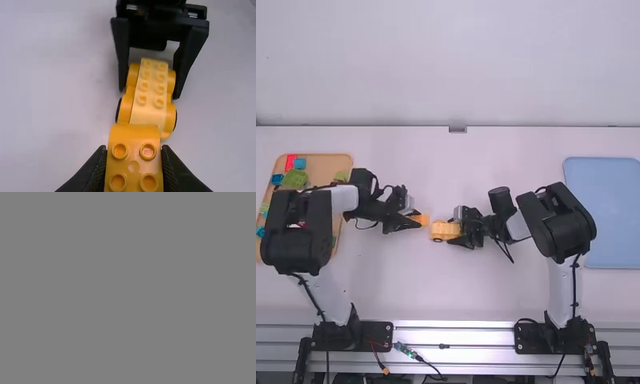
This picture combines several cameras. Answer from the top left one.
* **distance camera to the block at (x=134, y=153):** 90 millimeters
* **depth excess of the point at (x=235, y=56) over the point at (x=123, y=122):** 113 millimeters
* **the point at (x=163, y=88) camera distance:** 156 millimeters
* **the point at (x=126, y=114) distance from viewpoint:** 144 millimeters
